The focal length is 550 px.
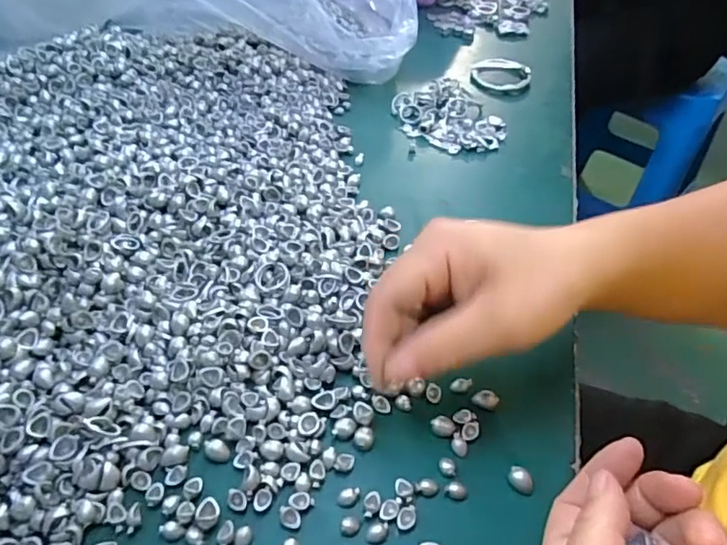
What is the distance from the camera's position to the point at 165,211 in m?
0.361

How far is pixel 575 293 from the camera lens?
247mm

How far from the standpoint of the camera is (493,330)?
0.240m

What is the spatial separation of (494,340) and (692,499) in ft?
0.304

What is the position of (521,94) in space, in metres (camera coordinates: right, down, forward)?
(0.153, -0.174, 0.541)

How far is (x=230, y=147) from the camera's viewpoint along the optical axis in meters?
0.432

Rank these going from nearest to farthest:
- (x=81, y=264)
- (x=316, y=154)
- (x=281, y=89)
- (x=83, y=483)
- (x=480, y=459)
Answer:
1. (x=83, y=483)
2. (x=480, y=459)
3. (x=81, y=264)
4. (x=316, y=154)
5. (x=281, y=89)

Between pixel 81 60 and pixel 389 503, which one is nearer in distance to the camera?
pixel 389 503

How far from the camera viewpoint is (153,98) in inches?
17.61

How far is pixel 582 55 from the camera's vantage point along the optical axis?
3.325 ft

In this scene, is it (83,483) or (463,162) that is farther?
(463,162)

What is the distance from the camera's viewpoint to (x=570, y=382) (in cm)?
30.8

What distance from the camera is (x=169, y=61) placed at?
1.642 feet

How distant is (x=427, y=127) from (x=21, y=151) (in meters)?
0.314

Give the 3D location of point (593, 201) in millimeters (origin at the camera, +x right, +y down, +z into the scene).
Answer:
(520, -161, 1264)

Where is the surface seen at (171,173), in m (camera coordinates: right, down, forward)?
(-0.132, -0.068, 0.375)

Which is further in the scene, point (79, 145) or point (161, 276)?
point (79, 145)

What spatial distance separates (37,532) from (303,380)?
13.2cm

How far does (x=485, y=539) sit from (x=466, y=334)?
3.55 inches

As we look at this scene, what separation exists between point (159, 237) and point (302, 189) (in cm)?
10.5

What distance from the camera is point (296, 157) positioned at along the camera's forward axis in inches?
16.67

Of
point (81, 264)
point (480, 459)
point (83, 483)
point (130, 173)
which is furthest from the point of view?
point (130, 173)

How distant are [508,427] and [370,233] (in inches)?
6.04
